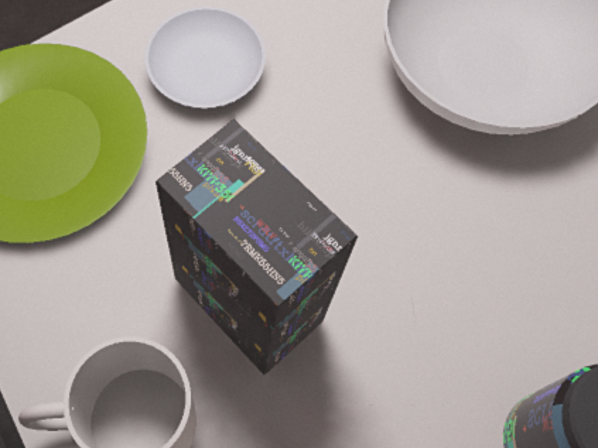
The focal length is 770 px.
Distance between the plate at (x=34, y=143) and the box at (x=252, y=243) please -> 28.9 centimetres
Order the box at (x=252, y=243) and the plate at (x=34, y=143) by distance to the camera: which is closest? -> the box
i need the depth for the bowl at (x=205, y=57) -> 66.4 centimetres
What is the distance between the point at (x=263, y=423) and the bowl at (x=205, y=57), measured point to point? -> 31.3 centimetres
